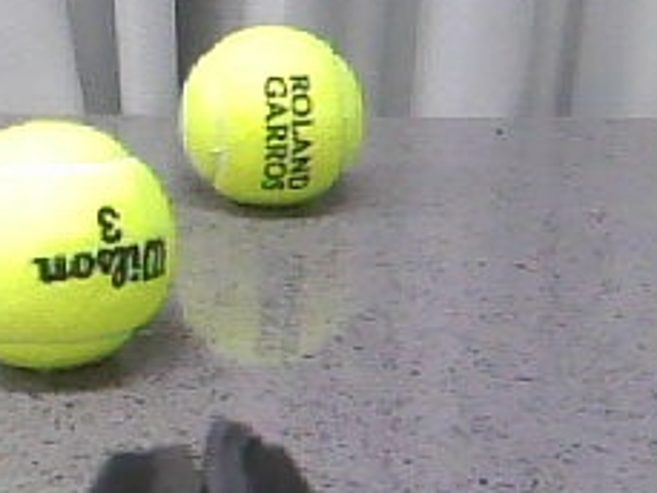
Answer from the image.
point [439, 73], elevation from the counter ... 2.0 cm
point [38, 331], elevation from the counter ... 2.0 cm
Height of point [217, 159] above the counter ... 2.2 cm
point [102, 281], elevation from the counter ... 3.4 cm
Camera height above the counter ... 16.6 cm
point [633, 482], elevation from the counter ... 0.0 cm
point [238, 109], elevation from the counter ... 4.2 cm
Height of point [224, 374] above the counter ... 0.0 cm
